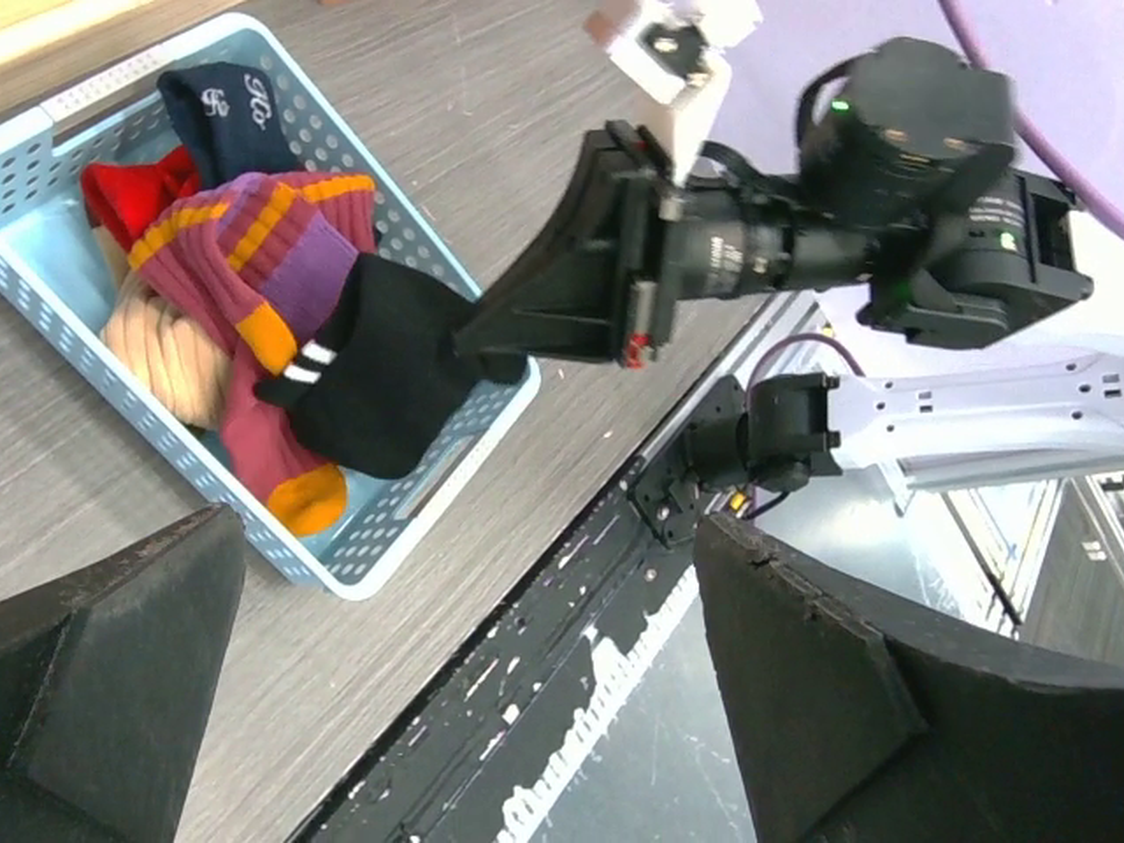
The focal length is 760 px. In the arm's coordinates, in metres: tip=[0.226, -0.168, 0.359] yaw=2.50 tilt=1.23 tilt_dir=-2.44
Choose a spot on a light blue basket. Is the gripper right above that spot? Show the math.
Light blue basket: pixel (6, 176)
Going straight down, the gripper lands at: (143, 603)
Error right in the image ≈ -0.103 m
Error up in the image ≈ 0.204 m
Image right, in the arm's axes = (cos(yaw), sin(yaw)) = (cos(2.50), sin(2.50)) = (-0.801, 0.598)
Image up, in the arm's axes = (-sin(yaw), cos(yaw)) = (-0.598, -0.801)
Move = error right * image right + error up * image up = -0.103 * (-0.801, 0.598) + 0.204 * (-0.598, -0.801) = (-0.039, -0.225) m
New position = tip + move = (0.226, -0.168) + (-0.039, -0.225) = (0.187, -0.393) m
Length of the move = sqrt((-0.039)^2 + (-0.225)^2) = 0.228 m
Lined up (within 0.02 m)? 0.228 >= 0.02, so no
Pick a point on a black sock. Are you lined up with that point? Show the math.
Black sock: pixel (218, 95)
Going straight down, the gripper lands at: (143, 603)
Error right in the image ≈ -0.015 m, after correcting for the viewing angle (in raw pixels, the point is right of the landing spot)
Error up in the image ≈ 0.260 m
Image right, in the arm's axes = (cos(yaw), sin(yaw)) = (cos(2.50), sin(2.50)) = (-0.801, 0.598)
Image up, in the arm's axes = (-sin(yaw), cos(yaw)) = (-0.598, -0.801)
Move = error right * image right + error up * image up = -0.015 * (-0.801, 0.598) + 0.260 * (-0.598, -0.801) = (-0.143, -0.217) m
New position = tip + move = (0.226, -0.168) + (-0.143, -0.217) = (0.083, -0.385) m
Length of the move = sqrt((-0.143)^2 + (-0.217)^2) = 0.260 m
Lined up (within 0.02 m)? 0.260 >= 0.02, so no
